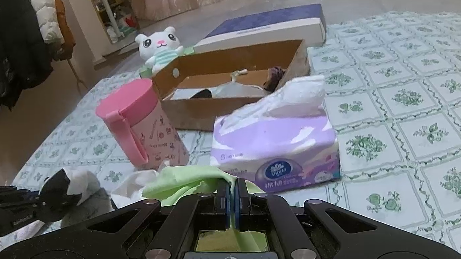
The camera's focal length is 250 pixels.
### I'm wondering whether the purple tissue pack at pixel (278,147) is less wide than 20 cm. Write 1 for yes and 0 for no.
1

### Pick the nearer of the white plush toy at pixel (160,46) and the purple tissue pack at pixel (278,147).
the purple tissue pack

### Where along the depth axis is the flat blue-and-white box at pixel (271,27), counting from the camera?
about 605 mm

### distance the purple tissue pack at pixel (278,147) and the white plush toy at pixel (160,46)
about 541 mm

